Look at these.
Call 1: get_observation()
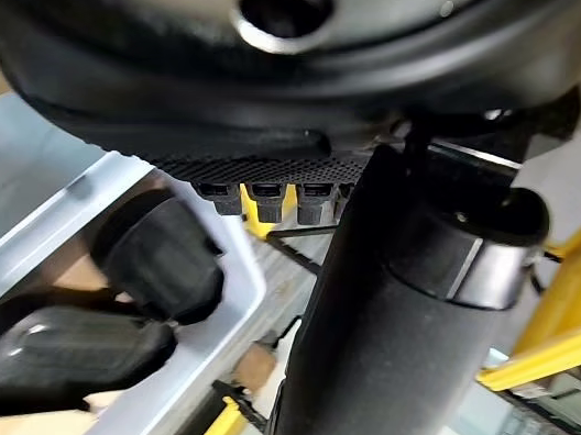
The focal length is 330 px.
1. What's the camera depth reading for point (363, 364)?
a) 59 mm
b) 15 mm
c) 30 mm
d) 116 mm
a
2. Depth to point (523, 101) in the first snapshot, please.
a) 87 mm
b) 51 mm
b
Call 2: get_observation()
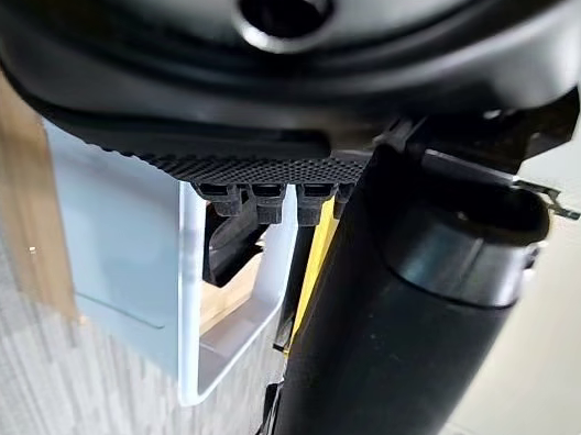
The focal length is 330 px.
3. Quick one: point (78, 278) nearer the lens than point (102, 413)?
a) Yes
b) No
a
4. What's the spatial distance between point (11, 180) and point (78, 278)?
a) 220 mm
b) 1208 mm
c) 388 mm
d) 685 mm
a
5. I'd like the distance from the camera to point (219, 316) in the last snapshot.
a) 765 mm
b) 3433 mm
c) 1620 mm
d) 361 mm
a
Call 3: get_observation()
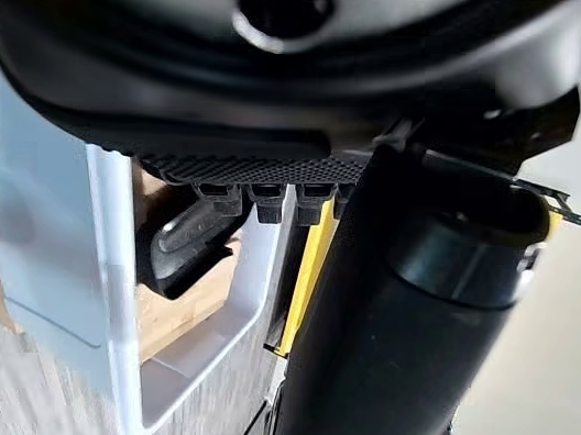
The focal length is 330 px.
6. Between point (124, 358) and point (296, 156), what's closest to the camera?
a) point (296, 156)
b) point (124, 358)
a
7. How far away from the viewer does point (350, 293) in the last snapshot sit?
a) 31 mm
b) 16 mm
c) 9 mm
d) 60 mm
d
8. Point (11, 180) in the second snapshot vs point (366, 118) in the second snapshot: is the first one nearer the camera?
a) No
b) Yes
a
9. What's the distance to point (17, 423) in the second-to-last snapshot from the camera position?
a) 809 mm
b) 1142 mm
a
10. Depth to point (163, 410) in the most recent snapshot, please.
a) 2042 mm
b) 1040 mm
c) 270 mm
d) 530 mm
d
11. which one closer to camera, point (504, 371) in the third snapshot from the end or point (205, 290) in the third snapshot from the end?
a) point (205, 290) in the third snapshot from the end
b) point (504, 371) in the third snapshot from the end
a
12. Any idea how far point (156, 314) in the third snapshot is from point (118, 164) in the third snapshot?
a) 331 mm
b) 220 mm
a
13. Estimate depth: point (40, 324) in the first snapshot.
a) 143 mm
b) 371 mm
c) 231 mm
b
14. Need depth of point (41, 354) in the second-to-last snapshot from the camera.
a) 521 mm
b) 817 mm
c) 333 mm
b
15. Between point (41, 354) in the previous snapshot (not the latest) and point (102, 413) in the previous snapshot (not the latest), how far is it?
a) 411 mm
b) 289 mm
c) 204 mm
a
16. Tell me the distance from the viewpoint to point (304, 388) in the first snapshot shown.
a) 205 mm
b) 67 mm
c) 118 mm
b
